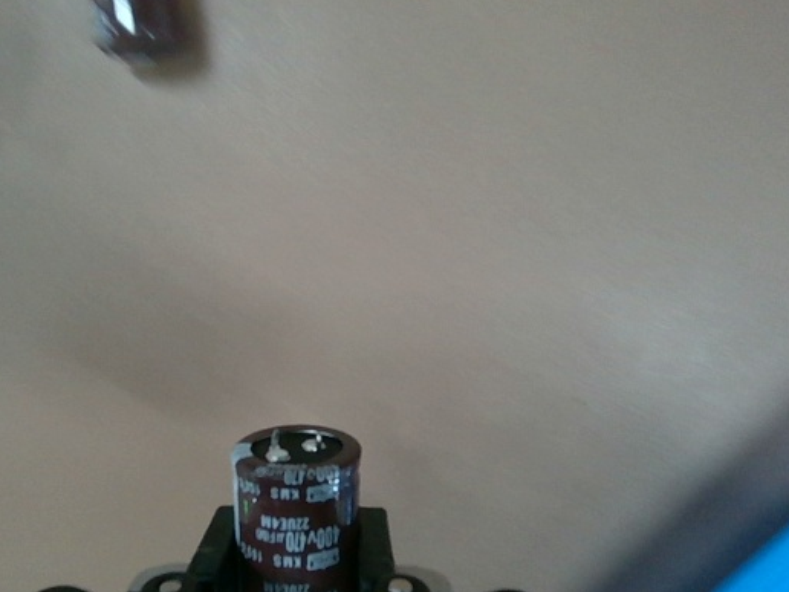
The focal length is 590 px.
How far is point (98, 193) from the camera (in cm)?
22.3
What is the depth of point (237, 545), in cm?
14.2
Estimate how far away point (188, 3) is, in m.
0.206
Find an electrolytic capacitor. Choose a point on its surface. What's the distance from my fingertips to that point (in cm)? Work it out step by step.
Where the fingertips would meet: at (299, 562), depth ≈ 16.4 cm
Electrolytic capacitor: at (297, 537), depth ≈ 13.1 cm
Forward = object depth - fingertip depth = 13.1 - 16.4 = -3.3 cm
Right of the fingertips ≈ 0.2 cm
Down from the fingertips ≈ -1.8 cm
Distance = √(forward² + right² + down²) = √((-3.3)² + 0.2² + (-1.8)²) = 3.8 cm
